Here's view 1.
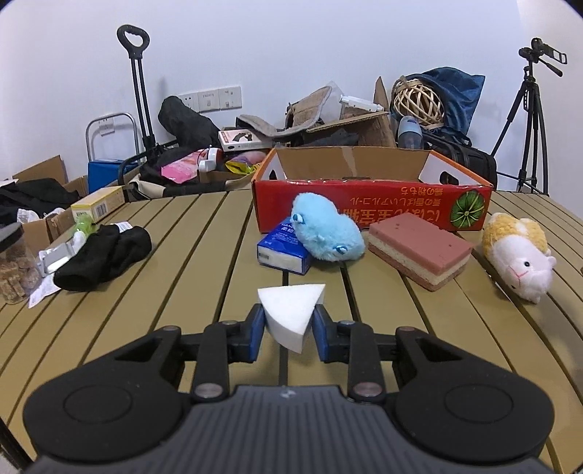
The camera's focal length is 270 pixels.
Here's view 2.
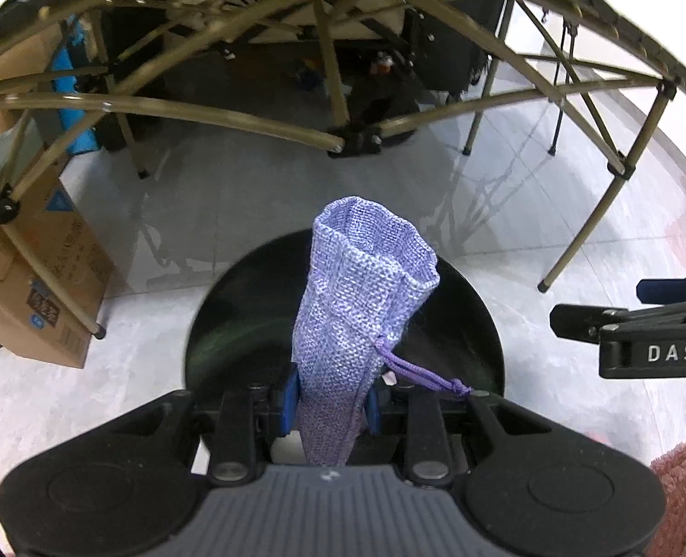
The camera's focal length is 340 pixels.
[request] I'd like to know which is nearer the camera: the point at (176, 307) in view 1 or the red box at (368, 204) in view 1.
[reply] The point at (176, 307) in view 1
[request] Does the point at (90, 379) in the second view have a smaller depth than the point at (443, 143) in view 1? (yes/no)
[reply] Yes
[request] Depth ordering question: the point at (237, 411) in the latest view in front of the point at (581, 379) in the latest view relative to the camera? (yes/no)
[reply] Yes
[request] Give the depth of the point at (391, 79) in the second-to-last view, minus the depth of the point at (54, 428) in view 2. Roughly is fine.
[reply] 52 cm
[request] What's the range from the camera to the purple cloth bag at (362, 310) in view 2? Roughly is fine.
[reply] ~11 cm
